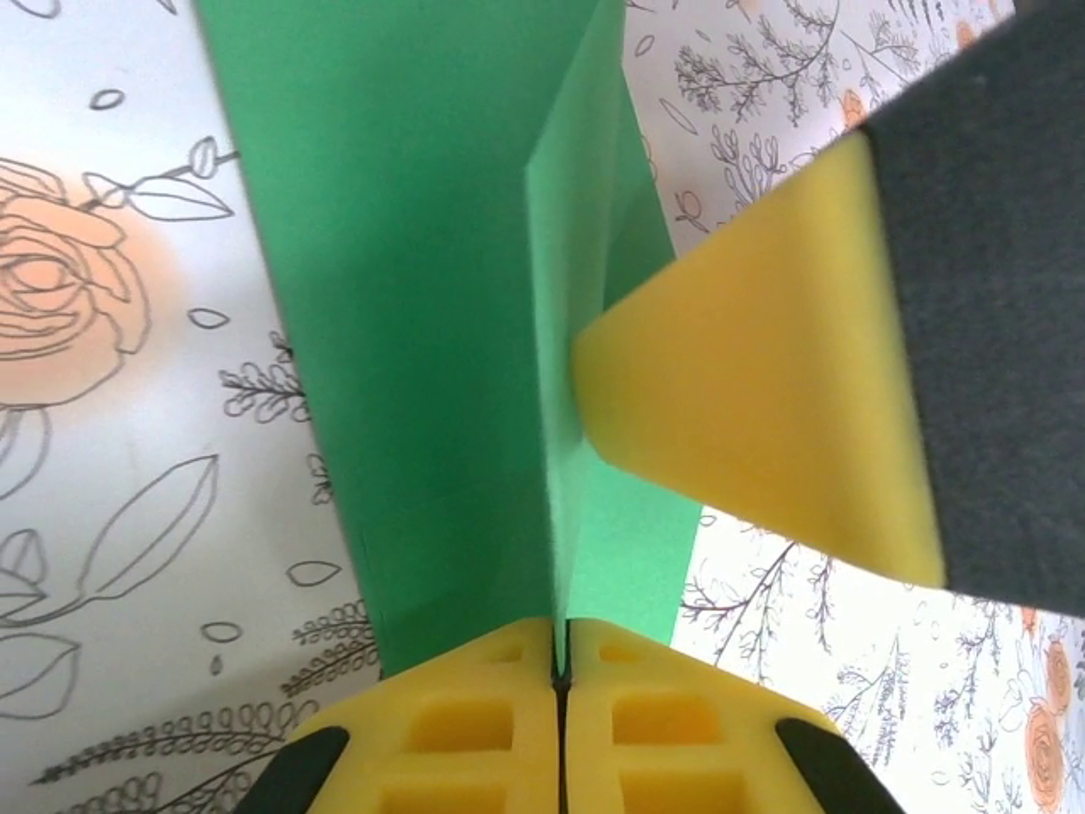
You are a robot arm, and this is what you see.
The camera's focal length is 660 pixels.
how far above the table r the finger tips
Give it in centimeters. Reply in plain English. The fingertips are 1.7 centimeters off the table.
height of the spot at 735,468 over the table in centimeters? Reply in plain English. Relative to the table, the height of the spot at 735,468 is 5.6 centimeters.
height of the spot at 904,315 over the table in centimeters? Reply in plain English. The spot at 904,315 is 7.4 centimeters above the table.
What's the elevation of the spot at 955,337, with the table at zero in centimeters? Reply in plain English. The spot at 955,337 is 7.6 centimeters above the table.
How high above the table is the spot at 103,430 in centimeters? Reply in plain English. Measured up from the table, the spot at 103,430 is at 0.0 centimeters.
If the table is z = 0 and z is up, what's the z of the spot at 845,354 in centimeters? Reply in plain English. Measured up from the table, the spot at 845,354 is at 6.9 centimeters.
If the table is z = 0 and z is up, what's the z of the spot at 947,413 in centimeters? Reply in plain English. The spot at 947,413 is 7.4 centimeters above the table.
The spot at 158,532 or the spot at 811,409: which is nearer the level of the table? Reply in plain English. Of the spot at 158,532 and the spot at 811,409, the spot at 158,532 is lower.
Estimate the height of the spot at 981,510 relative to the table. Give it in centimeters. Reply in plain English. Measured up from the table, the spot at 981,510 is at 7.5 centimeters.
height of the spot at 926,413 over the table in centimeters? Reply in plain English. Measured up from the table, the spot at 926,413 is at 7.3 centimeters.
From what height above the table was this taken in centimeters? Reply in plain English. The lens's height over the table is 9.3 centimeters.
